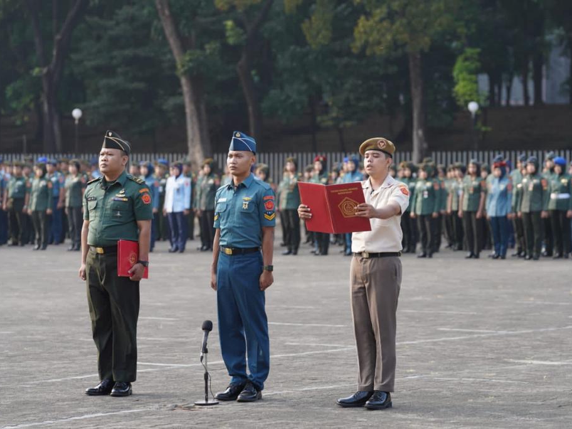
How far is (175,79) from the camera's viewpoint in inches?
2197

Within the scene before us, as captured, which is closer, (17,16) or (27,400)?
(27,400)

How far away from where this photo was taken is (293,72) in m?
53.1

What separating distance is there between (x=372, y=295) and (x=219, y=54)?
4390 cm

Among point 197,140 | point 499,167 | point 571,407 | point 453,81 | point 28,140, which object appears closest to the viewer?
point 571,407

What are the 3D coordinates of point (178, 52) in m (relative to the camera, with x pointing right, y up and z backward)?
(-3.79, 5.72, -44.21)

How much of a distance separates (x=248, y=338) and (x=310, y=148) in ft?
166

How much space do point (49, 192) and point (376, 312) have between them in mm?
22771

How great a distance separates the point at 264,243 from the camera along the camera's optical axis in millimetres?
9478

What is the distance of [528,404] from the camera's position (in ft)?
29.4

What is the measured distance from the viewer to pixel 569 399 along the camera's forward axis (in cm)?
916

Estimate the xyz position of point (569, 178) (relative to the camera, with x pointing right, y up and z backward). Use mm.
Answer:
(5845, 744, -25828)

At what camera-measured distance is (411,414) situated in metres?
8.62

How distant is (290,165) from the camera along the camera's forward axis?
28.6 m

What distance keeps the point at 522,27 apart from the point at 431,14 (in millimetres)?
18072

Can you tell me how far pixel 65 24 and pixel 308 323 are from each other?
144ft

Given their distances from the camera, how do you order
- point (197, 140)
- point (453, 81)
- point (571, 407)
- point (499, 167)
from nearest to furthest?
point (571, 407) < point (499, 167) < point (197, 140) < point (453, 81)

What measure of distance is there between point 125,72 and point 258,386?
46.2m

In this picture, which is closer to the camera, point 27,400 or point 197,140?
point 27,400

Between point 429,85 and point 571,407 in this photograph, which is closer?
point 571,407

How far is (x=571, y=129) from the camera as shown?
60.5 m

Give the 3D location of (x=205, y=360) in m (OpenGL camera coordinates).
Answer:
(-0.56, -1.03, -8.78)

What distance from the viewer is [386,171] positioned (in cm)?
916
